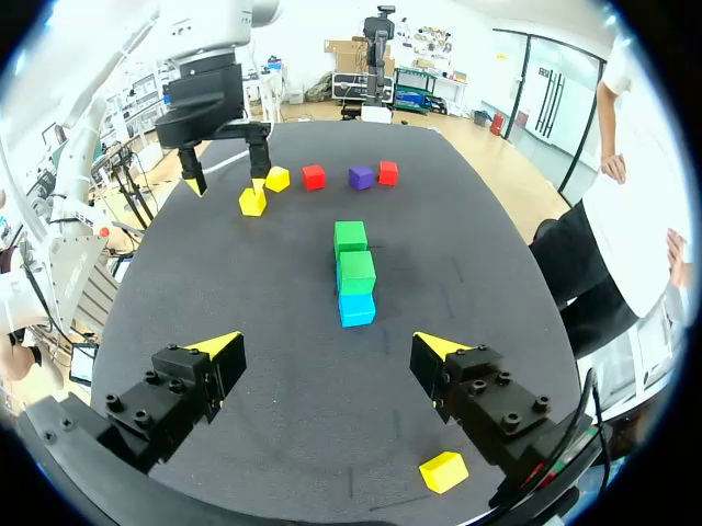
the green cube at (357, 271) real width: 3.1 centimetres.
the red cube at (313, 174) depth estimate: 35.7 centimetres.
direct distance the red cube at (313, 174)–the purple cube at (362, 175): 7.9 centimetres.
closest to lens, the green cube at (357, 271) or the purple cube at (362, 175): The green cube.
